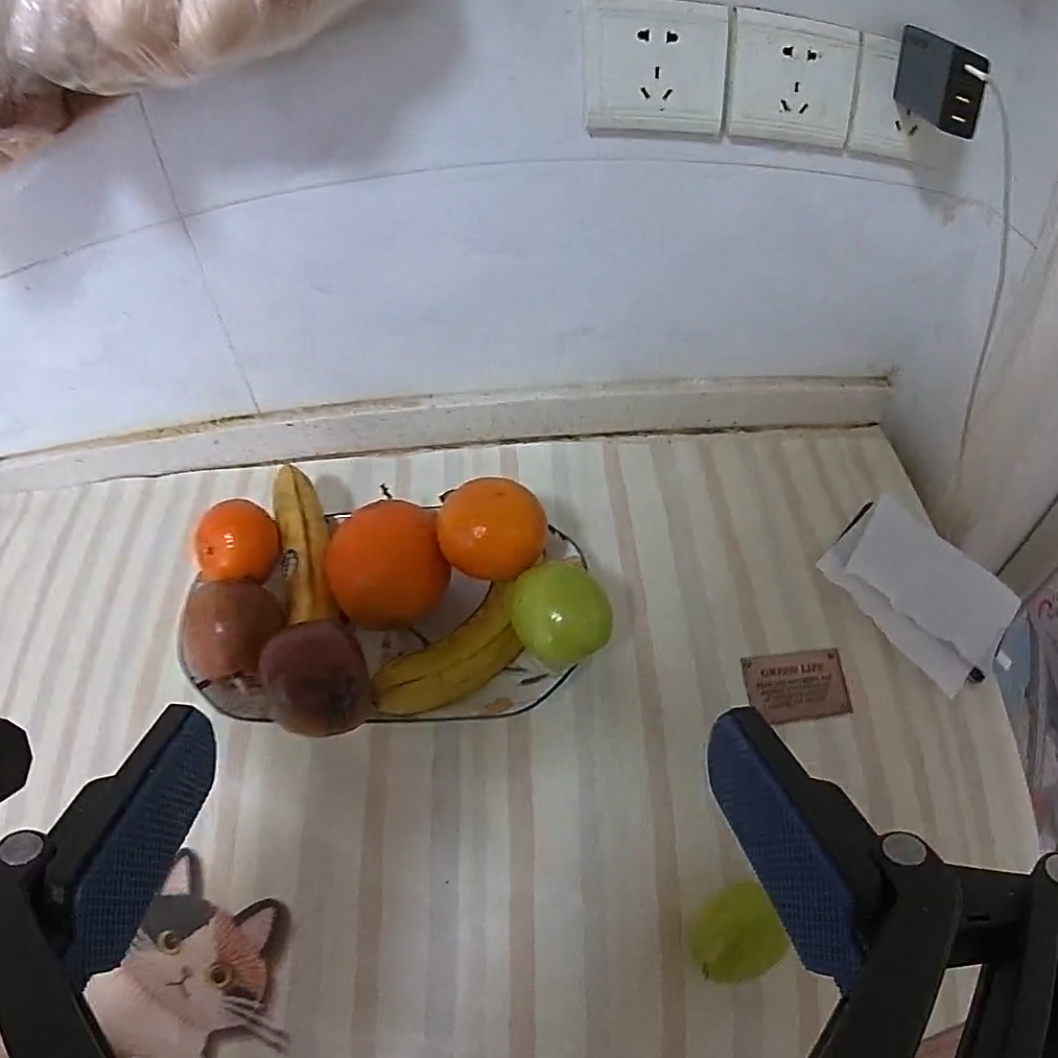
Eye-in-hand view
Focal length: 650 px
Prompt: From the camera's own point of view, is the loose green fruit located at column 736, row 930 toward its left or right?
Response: Right

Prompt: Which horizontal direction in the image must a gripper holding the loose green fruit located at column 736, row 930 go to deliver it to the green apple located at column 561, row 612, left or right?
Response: Left

